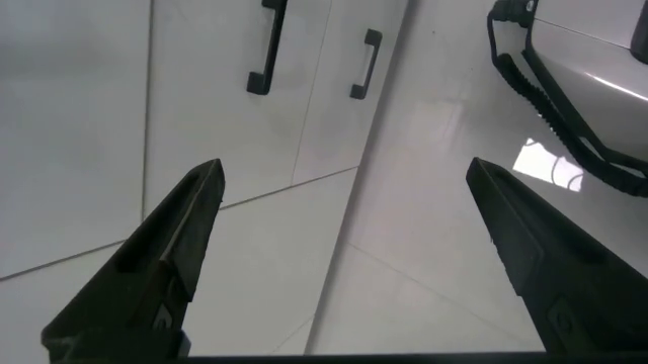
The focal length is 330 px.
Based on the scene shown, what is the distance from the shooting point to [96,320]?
0.066m

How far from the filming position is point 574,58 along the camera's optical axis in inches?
13.76

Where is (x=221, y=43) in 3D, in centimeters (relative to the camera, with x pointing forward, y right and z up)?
(28.6, -8.5, 12.3)

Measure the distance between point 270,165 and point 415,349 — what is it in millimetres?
572

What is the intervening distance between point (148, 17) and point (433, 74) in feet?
1.723

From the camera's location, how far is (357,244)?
75.2cm

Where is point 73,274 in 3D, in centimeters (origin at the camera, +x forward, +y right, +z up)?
(25.9, -19.5, -7.1)

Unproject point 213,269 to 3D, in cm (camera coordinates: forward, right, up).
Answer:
(39.2, -12.6, -10.1)

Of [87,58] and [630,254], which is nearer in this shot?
[87,58]

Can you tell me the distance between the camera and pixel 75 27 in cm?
20.1

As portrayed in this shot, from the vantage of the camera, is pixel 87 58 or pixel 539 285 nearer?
pixel 539 285

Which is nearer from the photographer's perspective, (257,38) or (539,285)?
(539,285)

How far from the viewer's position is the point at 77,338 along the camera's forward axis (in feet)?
0.202

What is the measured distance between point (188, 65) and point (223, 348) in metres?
0.399

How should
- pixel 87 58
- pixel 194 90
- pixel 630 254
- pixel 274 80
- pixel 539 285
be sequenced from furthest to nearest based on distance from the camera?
pixel 630 254, pixel 274 80, pixel 194 90, pixel 87 58, pixel 539 285

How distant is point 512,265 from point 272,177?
1.112ft

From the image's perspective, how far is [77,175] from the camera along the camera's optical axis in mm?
234

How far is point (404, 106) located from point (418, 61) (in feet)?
0.294

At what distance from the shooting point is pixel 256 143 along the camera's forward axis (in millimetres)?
367

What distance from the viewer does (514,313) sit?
59.2 cm

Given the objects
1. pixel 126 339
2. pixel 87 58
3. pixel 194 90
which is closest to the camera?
pixel 126 339

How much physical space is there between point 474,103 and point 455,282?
13.57 inches

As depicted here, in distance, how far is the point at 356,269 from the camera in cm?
76.3
